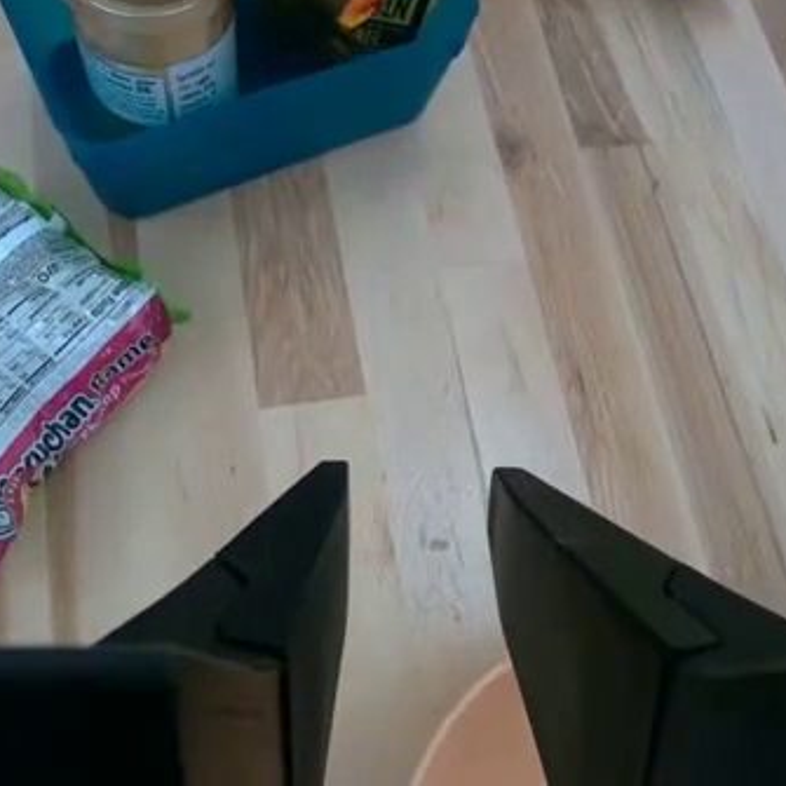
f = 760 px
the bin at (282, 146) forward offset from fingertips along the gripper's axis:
0.260 m
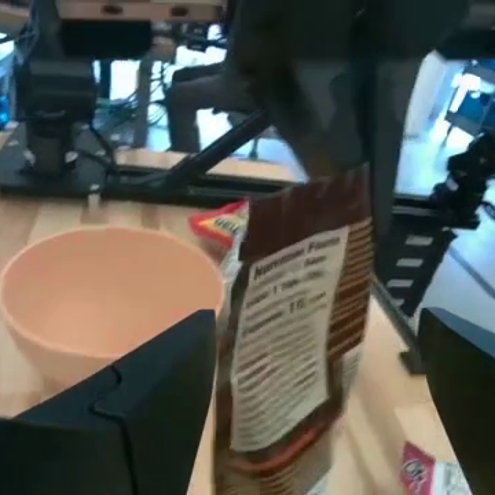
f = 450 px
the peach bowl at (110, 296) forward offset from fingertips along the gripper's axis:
0.238 m
